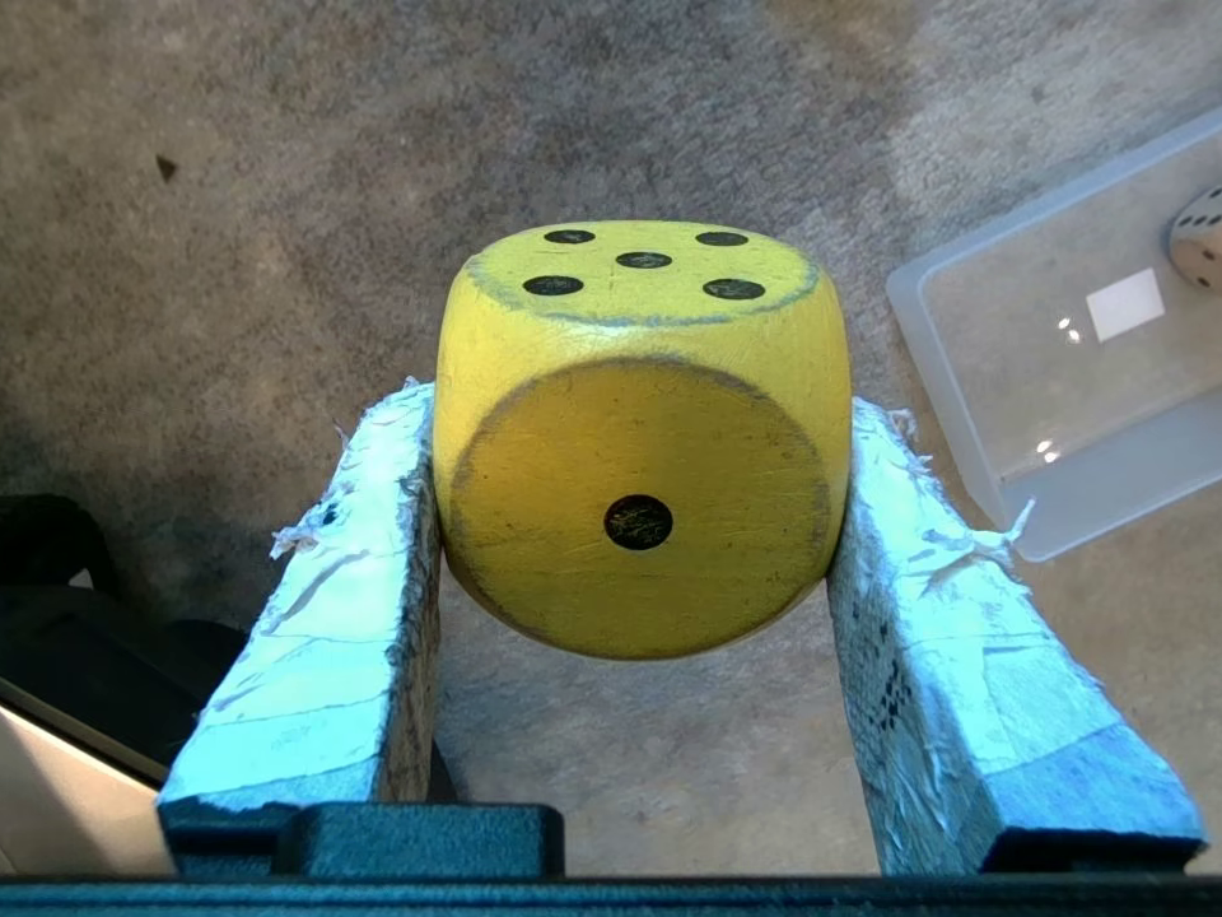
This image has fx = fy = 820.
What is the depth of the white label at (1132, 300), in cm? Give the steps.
Actual size ≈ 4.2 cm
Edge pixels: (1091, 319), (1158, 290)
Size in the image = sqrt((1158 - 1091)^2 + (319 - 290)^2) = 73 px
Depth = focal length * actual size / size in the image = 820 * 4.2 / 73 = 47.2 cm
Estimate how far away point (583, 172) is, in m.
0.470
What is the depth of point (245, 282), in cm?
48.9
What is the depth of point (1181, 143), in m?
0.445
